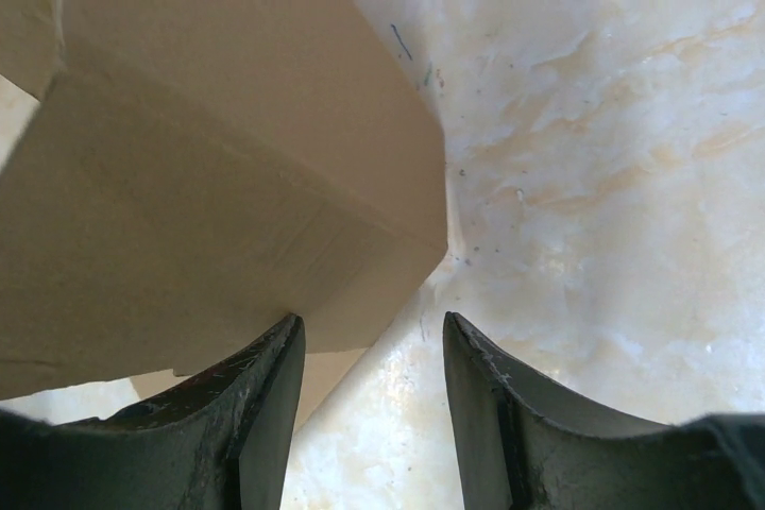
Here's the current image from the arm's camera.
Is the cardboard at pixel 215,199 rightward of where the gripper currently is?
no
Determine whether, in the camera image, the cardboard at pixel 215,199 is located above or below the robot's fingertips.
above
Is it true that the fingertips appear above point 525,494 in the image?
yes
